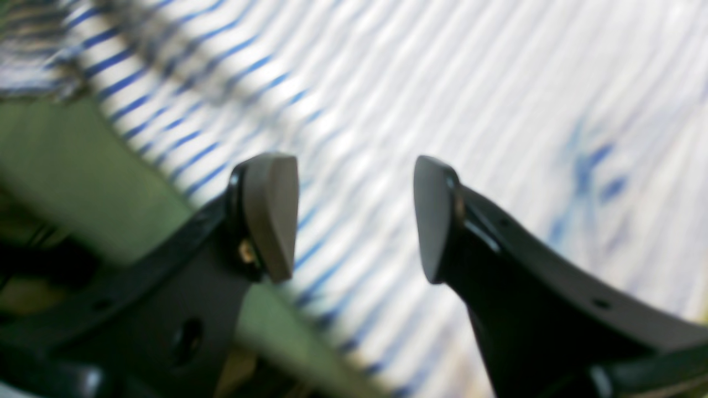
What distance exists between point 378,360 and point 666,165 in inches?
7.48

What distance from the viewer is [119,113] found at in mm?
235

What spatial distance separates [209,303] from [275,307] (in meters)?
0.118

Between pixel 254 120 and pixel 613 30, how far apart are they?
0.238 m

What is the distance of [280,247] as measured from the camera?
0.090 m

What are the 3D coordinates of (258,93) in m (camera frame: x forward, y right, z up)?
(0.220, -0.070, 0.077)

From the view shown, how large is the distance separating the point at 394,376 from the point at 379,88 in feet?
0.576

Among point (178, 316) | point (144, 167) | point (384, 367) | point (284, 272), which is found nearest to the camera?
point (178, 316)

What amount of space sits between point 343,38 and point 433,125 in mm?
95

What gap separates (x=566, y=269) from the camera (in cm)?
6.1

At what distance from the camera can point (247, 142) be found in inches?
8.33

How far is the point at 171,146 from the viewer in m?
0.220

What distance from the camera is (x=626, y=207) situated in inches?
6.38

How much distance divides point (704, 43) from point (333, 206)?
0.242 meters

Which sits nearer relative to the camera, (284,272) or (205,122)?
(284,272)

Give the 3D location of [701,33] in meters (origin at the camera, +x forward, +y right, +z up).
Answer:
(0.176, 0.208, 0.100)

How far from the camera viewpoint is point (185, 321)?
0.066m

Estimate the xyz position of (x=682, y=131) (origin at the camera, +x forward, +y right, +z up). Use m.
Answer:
(0.165, 0.182, 0.038)

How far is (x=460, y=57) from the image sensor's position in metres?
0.199

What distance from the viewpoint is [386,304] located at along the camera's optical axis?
0.174 meters

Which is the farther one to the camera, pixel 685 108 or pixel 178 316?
pixel 685 108

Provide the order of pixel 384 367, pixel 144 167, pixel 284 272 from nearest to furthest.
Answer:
pixel 284 272
pixel 384 367
pixel 144 167

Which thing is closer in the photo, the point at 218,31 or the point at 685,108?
the point at 685,108
